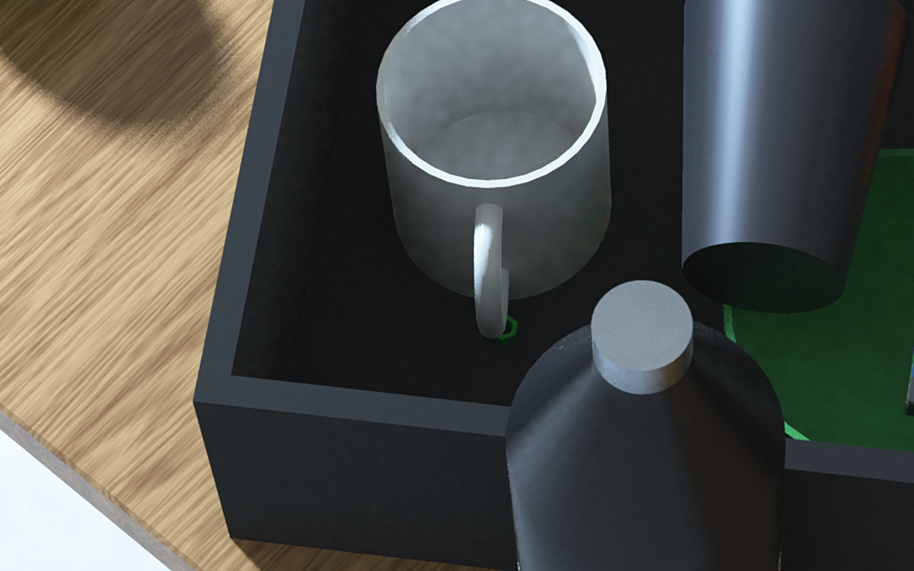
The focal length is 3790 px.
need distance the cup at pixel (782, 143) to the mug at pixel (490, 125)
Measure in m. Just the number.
0.18
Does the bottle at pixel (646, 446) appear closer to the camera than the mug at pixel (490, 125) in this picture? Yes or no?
yes
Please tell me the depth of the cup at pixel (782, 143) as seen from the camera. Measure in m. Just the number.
1.36
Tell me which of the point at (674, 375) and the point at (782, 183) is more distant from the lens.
point at (782, 183)
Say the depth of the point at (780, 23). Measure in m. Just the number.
1.38
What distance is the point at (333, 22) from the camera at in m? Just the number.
1.48
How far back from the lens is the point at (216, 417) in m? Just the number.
1.34
